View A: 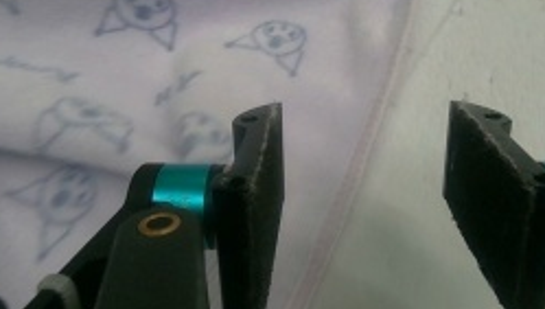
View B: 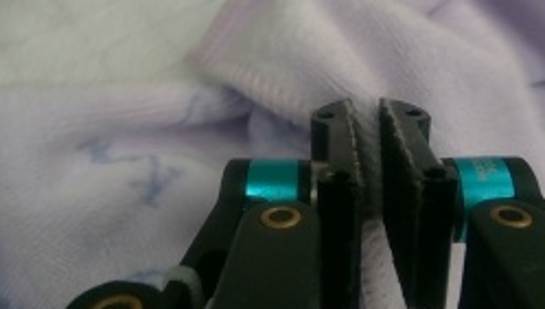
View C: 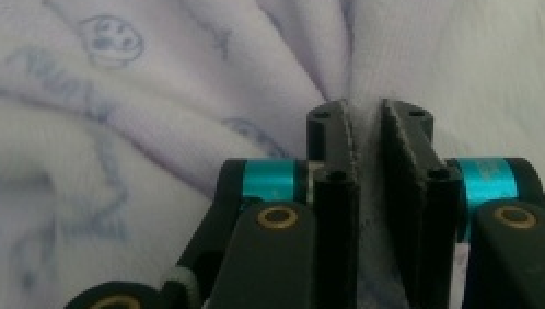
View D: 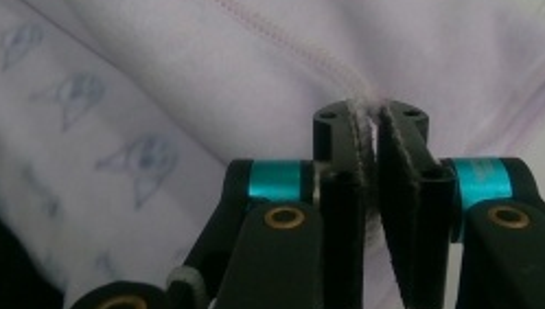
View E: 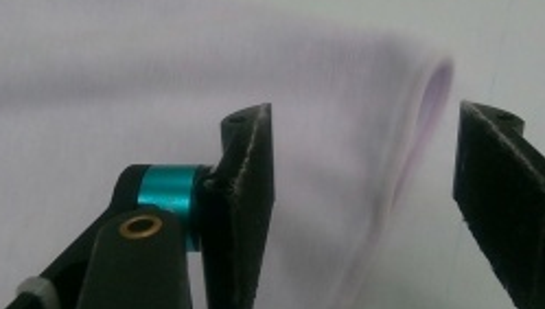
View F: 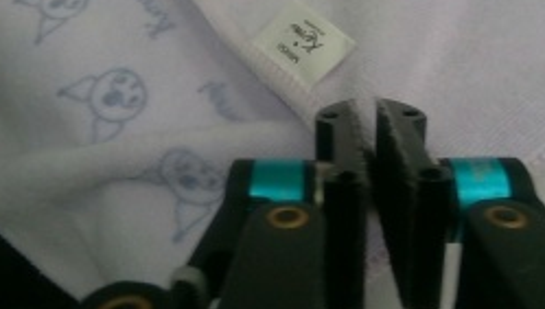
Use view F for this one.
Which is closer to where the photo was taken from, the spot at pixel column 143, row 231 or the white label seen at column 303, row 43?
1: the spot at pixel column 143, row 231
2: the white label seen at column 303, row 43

1

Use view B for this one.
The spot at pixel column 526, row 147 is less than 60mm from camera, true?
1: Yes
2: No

2

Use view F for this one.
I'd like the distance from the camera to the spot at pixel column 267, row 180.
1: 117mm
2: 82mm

2

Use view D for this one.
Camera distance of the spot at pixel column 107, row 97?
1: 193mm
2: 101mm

1

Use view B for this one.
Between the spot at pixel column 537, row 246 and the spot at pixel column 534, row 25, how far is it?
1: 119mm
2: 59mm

1

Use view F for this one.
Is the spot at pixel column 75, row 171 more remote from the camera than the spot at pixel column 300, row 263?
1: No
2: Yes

2

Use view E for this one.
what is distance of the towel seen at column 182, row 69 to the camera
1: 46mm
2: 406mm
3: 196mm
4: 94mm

3

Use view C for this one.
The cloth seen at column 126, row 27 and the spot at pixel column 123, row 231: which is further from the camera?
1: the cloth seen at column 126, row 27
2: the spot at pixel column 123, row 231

1

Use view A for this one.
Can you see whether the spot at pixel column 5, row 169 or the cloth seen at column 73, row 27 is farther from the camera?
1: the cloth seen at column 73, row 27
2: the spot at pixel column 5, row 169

1

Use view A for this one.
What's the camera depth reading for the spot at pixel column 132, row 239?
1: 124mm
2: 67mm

2

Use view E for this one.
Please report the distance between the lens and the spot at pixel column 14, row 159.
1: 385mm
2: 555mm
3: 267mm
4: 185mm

4

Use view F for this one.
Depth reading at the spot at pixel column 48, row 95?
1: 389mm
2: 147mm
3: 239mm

2

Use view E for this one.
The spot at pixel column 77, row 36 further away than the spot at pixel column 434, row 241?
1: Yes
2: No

1

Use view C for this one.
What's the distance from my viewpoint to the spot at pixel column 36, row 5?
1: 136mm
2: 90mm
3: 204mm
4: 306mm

1

